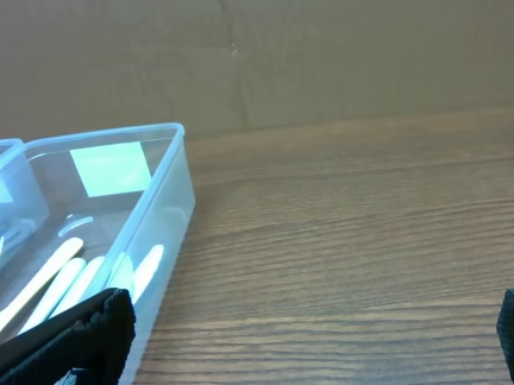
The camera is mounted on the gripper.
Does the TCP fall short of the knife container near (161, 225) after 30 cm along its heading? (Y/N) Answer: N
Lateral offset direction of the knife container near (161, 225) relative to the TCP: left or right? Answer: left
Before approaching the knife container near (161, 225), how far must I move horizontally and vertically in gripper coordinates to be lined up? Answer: left 13.3 cm / down 11.5 cm
